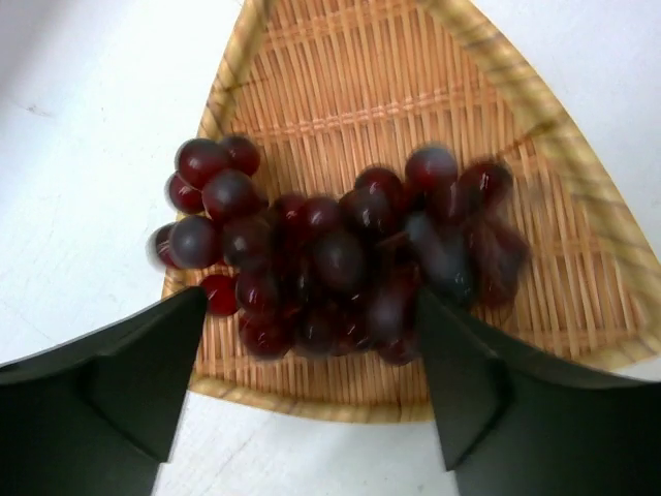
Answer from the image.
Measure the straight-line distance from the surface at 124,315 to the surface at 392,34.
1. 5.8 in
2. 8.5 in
2.
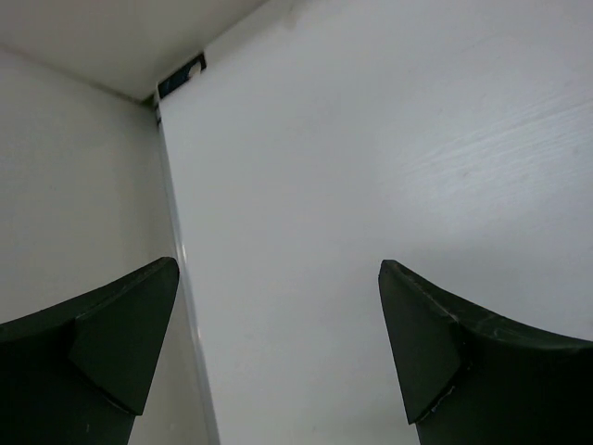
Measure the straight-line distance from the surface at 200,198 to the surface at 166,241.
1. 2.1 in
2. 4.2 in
2.
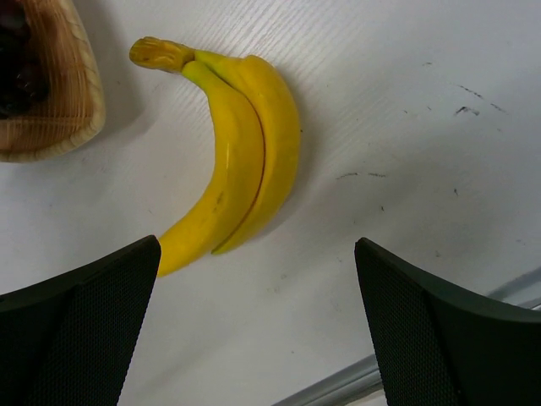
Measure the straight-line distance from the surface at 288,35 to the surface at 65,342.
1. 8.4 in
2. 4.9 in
1.
